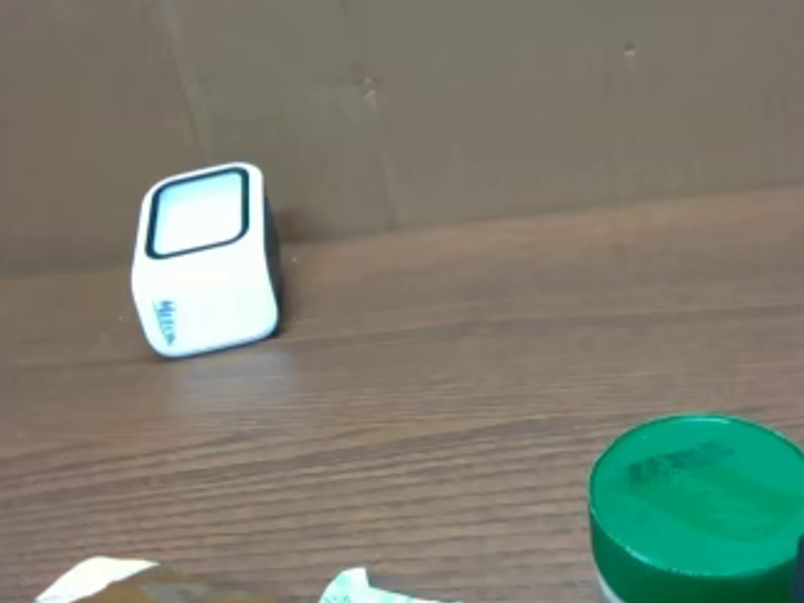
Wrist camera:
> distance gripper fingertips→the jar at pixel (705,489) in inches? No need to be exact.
6 inches
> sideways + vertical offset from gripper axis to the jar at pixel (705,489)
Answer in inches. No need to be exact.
right: 3 inches; down: 3 inches
